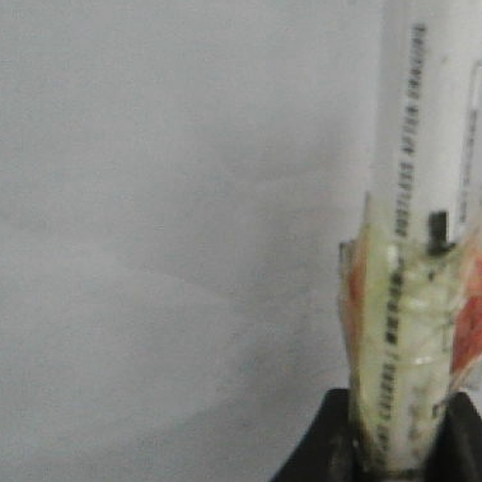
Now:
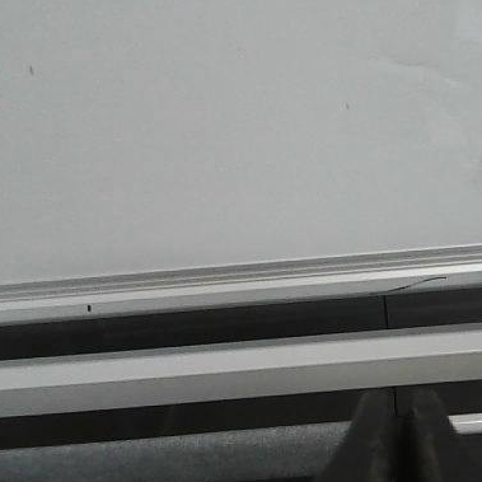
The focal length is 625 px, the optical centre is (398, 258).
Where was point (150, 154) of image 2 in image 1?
out of view
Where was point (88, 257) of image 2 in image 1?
out of view
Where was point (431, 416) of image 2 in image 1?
on the gripper
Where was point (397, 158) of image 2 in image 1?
out of view
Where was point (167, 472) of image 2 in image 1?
out of view
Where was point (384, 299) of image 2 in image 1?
out of view
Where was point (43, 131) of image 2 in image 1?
out of view
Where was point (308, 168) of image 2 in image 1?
out of view
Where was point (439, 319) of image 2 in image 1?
out of view
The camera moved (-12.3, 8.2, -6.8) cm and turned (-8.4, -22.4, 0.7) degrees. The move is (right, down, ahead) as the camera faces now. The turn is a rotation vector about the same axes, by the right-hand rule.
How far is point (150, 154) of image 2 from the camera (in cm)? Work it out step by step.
Same point in image 1: out of view, so can't triangulate
Depth ≈ 23.0 cm
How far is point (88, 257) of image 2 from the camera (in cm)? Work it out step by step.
Same point in image 1: out of view, so can't triangulate
Depth ≈ 25.4 cm
